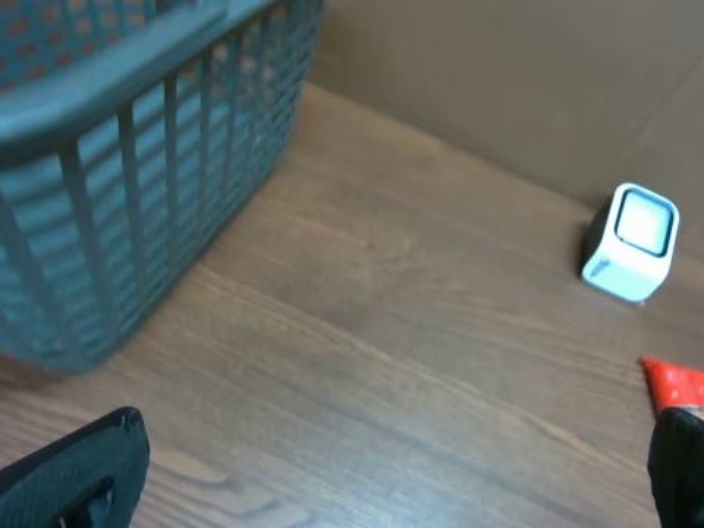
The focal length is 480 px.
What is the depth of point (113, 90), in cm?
19.3
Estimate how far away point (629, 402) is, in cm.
50.6
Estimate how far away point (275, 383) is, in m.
0.41
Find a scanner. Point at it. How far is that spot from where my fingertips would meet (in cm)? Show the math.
Where the fingertips would meet: at (387, 434), depth ≈ 9.5 cm
Scanner: at (632, 242), depth ≈ 57.3 cm
Forward = object depth − fingertip depth = 57.3 − 9.5 = 47.8 cm
Right of the fingertips ≈ 29.1 cm
Down from the fingertips ≈ -6.1 cm
Straight-line distance = √(forward² + right² + down²) = √(47.8² + 29.1² + (-6.1)²) = 56.3 cm
